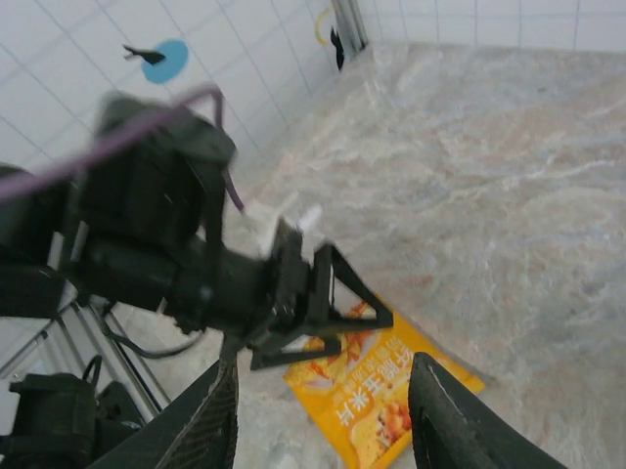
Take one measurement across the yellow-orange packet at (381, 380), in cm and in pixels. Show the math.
Actual size ≈ 12.7 cm
Endpoints: (322, 430), (430, 341)
Size in pixels = √((430 - 322)² + (430 - 341)²) = 140 px
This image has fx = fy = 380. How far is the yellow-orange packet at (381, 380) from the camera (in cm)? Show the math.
Depth = focal length · actual size / size in pixels = 380 · 12.7 / 140 = 34.5 cm
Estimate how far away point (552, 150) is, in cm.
45.1
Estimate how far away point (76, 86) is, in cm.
52.3
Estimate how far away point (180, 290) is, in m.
0.231
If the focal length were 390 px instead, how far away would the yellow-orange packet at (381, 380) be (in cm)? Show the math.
Depth = focal length · actual size / size in pixels = 390 · 12.7 / 140 = 35.4 cm
